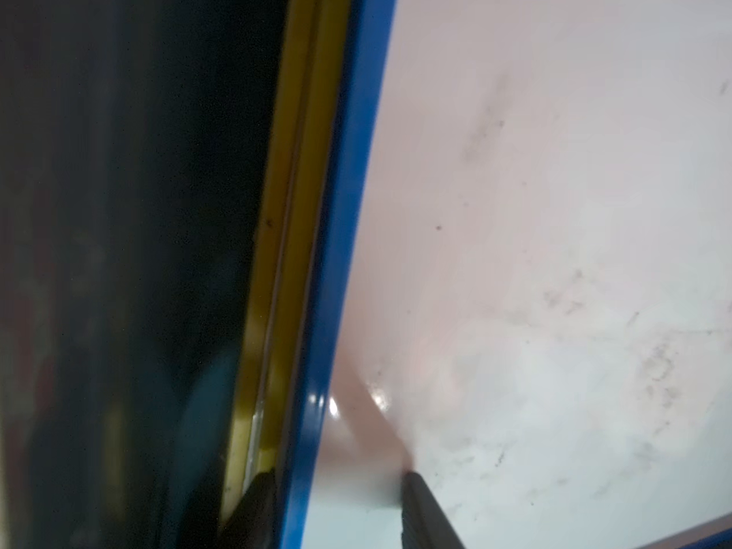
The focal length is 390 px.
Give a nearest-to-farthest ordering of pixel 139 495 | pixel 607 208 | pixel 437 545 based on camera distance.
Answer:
1. pixel 437 545
2. pixel 607 208
3. pixel 139 495

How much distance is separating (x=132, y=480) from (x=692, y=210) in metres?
0.17

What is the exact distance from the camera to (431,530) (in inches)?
2.91

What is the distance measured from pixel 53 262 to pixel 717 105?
0.16 m

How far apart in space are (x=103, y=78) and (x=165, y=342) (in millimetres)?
63

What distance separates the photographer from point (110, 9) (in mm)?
78

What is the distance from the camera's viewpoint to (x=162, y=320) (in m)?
0.10

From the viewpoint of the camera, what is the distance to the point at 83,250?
0.09 metres

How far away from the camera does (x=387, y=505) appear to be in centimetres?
11.5

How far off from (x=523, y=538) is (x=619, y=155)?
4.64 inches

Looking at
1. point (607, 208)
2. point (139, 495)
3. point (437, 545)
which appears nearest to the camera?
point (437, 545)

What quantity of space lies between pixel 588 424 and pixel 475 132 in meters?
0.09

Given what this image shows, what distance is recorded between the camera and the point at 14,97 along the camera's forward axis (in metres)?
0.08

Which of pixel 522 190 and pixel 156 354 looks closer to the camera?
pixel 522 190

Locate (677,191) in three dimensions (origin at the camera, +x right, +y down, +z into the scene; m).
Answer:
(0.074, -0.019, 0.098)

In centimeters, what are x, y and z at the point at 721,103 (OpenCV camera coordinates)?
(8.0, -3.6, 9.3)

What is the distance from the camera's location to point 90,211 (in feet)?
0.29

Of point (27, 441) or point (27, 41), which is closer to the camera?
point (27, 41)

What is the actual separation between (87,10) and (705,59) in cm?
13.0

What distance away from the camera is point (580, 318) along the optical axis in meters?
0.10

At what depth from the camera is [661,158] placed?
9.2 cm

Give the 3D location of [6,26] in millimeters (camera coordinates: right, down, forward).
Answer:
(-73, -47, 73)
